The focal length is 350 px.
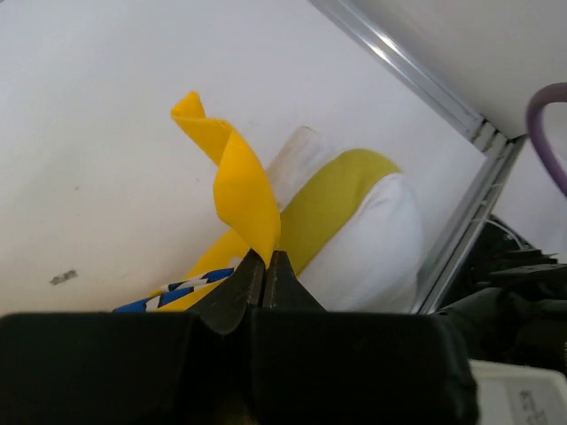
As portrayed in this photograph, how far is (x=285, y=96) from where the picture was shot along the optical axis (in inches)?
20.96

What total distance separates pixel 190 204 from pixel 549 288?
39.5cm

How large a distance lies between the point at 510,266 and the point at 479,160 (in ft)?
0.742

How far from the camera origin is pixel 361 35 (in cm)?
59.6

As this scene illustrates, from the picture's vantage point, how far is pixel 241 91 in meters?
0.517

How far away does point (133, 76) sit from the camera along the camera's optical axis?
19.04 inches

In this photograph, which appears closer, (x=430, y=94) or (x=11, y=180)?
(x=11, y=180)

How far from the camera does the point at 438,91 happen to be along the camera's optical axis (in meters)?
0.616

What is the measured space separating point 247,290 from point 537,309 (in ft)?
0.617

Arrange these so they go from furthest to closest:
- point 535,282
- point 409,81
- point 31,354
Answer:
point 409,81 → point 535,282 → point 31,354

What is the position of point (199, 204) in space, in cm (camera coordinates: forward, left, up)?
(47.6, 11.4, 1.6)

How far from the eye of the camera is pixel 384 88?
0.576 metres

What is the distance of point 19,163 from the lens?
1.425 ft

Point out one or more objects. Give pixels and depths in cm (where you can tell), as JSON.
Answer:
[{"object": "pillowcase", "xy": [239, 186]}, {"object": "pillow", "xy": [381, 248]}, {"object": "rail", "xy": [425, 88], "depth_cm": 60.9}]

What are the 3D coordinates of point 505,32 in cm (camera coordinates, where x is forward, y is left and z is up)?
(51.5, -33.2, 27.5)

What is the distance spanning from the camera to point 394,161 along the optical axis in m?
0.557

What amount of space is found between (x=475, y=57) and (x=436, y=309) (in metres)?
0.419
